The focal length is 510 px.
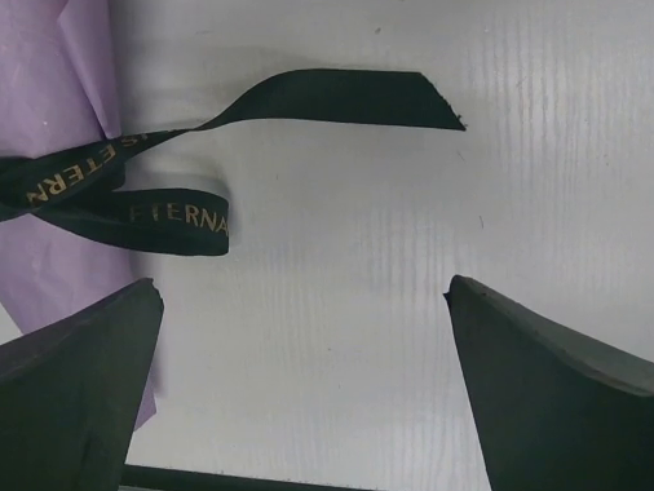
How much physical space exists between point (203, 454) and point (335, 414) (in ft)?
0.326

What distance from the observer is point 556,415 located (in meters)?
0.088

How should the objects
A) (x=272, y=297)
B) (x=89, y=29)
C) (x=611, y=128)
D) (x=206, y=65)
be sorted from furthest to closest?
(x=272, y=297)
(x=206, y=65)
(x=611, y=128)
(x=89, y=29)

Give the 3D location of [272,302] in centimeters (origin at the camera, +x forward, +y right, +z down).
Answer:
(28.3, -3.1, 3.2)

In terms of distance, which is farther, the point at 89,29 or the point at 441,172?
the point at 441,172

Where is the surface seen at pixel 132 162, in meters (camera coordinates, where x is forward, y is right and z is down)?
(0.272, -0.107, -0.046)

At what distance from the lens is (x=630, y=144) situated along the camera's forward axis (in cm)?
22.2

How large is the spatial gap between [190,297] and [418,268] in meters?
0.132

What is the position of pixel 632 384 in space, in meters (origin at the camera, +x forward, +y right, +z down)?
(0.073, 0.043, 0.020)

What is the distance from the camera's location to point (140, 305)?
0.426 ft

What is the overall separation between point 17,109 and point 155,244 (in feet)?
0.271

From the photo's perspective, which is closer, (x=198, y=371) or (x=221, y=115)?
(x=221, y=115)

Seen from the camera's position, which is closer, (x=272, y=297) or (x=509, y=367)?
(x=509, y=367)

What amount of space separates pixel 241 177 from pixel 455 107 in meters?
0.112

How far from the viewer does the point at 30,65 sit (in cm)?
19.9

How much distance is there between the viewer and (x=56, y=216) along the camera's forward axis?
22.0 cm

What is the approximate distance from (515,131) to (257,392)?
0.669ft

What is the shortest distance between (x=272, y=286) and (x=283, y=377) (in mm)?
59

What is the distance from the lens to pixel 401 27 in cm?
22.5

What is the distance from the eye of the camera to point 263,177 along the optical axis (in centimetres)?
26.0

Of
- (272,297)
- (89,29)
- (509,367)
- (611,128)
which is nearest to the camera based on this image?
(509,367)

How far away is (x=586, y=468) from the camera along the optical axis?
79 millimetres

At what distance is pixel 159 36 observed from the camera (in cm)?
24.6
